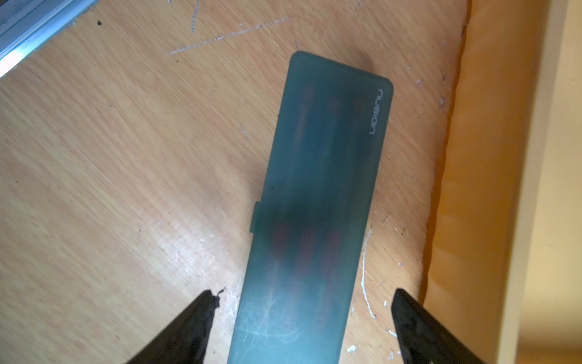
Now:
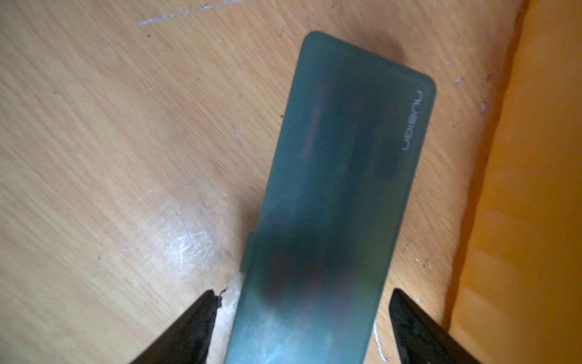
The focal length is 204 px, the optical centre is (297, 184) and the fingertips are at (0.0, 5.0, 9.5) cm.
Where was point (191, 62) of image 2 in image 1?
[208, 79]
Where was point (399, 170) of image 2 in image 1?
[370, 150]
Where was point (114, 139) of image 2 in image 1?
[152, 138]
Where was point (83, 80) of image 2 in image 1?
[130, 95]
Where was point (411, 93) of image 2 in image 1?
[374, 92]
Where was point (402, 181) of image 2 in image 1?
[372, 159]
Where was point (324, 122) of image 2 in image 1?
[309, 116]
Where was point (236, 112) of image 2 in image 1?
[243, 114]
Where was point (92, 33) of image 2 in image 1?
[137, 61]
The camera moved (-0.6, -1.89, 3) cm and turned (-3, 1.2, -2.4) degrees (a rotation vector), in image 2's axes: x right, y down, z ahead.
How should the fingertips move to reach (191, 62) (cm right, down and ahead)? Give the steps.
Same point in image 1: (208, 79)
Lens distortion: small
Without the rotation = (208, 79) rotated by (3, -1.2, 2.4) degrees = (205, 60)
Shift in x = 205 − 191 = 14 px
Pixels from centre = 205 − 297 = -92 px
Depth = (focal length × move right − pixels from centre × move ahead) ÷ shift = (204 × (-0.6) − (-92) × 3) ÷ 14 = (-122.4 − (-276)) ÷ 14 = 153.6 ÷ 14 = 11.0 cm
Right of the camera ≈ -5.8 cm
Down from the camera ≈ -6.1 cm
From the fingertips = (right, down, depth) − fingertips = (-5.8, -6.1, 11.0) − (0.0, 5.0, 9.5) = (-5.8, -11.1, 1.5) cm
Would closing now pinch that exact spot? no
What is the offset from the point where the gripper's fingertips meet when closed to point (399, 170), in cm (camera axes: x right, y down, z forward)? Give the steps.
Same point in image 1: (370, 150)
Lens distortion: small
Without the rotation = (370, 150) rotated by (3, -1.2, 2.4) degrees = (367, 142)
Shift in x = 367 − 399 = -32 px
Pixels from centre = 367 − 297 = 70 px
Depth = (focal length × move right − pixels from centre × move ahead) ÷ shift = (204 × (-0.6) − 70 × 3) ÷ (-32) = (-122.4 − 210) ÷ (-32) = -332.4 ÷ (-32) = 10.4 cm
Right of the camera = (x − centre x) × depth ÷ focal length = (399 − 297) × 10.4 ÷ 204 = 5.2 cm
Down from the camera = (y − centre y) × depth ÷ focal length = (170 − 184) × 10.4 ÷ 204 = -0.7 cm
From the fingertips = (right, down, depth) − fingertips = (5.2, -0.7, 10.4) − (0.0, 5.0, 9.5) = (5.2, -5.7, 0.9) cm
Would closing now pinch that exact spot? no
